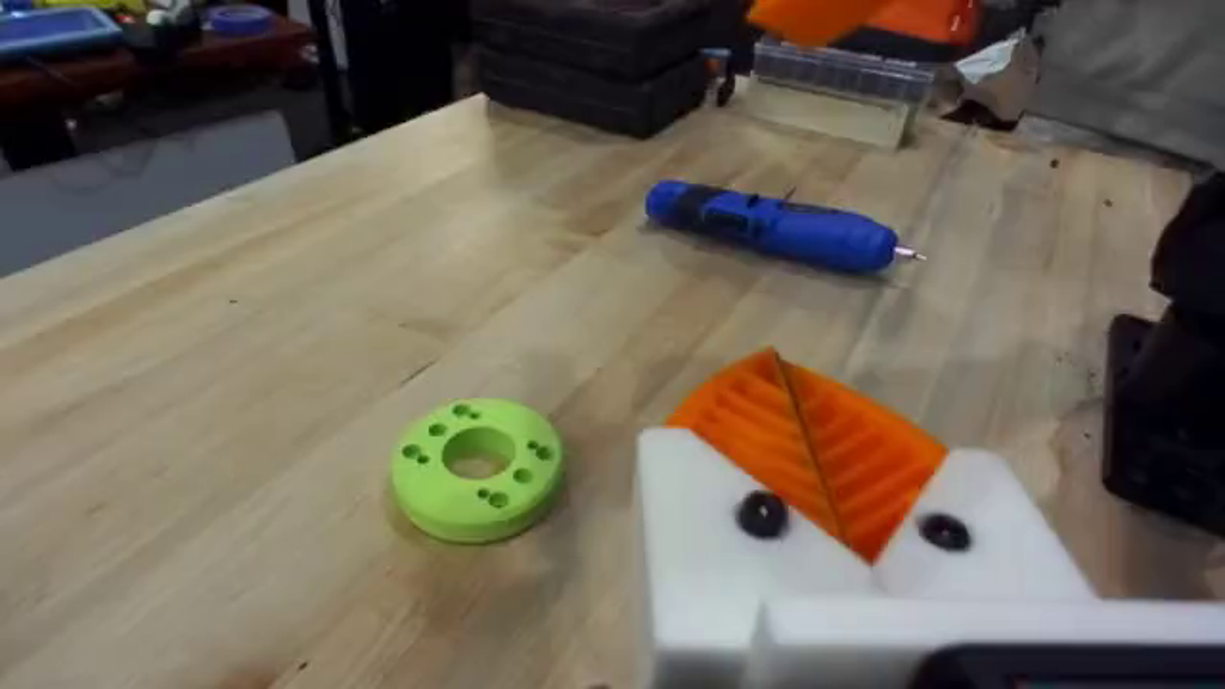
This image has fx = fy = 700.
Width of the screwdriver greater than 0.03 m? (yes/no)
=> Yes.
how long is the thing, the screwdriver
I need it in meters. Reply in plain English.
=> Estimated 0.236 m.
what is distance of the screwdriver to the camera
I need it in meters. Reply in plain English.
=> 0.548 m from the camera.
